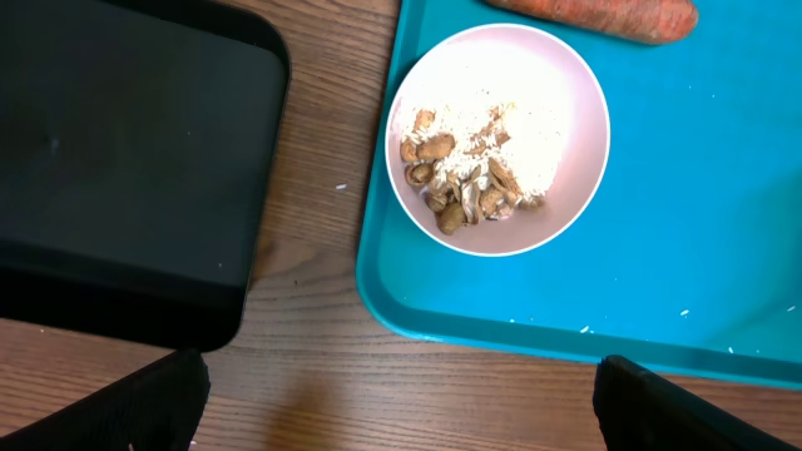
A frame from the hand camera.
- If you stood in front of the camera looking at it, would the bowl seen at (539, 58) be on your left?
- Yes.
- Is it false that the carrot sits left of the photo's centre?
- Yes.
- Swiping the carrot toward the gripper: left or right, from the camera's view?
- Left.
